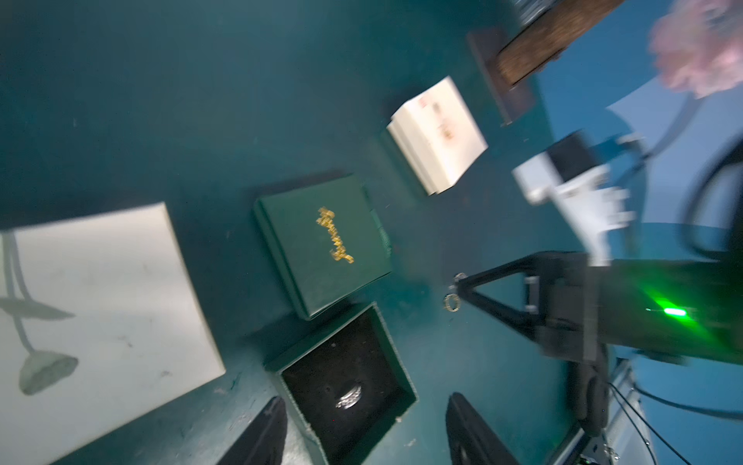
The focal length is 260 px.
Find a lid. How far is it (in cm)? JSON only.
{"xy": [322, 241], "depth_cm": 18.2}
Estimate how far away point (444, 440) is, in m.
0.240
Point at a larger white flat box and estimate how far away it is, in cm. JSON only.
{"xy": [100, 322], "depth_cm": 10.9}
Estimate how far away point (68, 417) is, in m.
0.100
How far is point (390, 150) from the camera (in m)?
0.264
